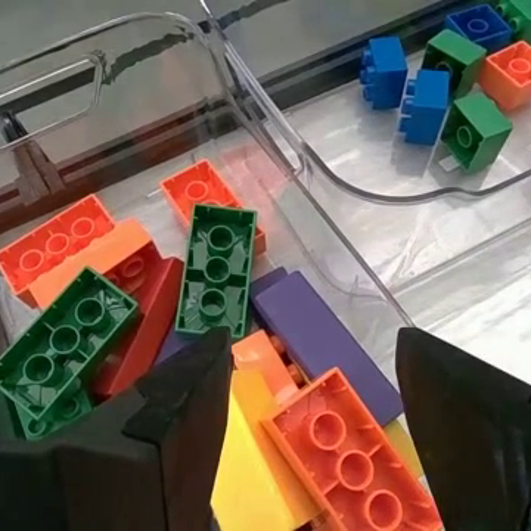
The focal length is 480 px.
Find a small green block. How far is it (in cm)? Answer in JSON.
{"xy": [477, 132], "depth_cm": 27.2}
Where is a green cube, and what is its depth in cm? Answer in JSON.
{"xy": [453, 56], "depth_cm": 30.0}
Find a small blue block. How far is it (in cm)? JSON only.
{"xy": [424, 109], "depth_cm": 28.1}
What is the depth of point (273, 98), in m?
0.32
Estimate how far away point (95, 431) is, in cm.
6.2
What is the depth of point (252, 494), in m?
0.17
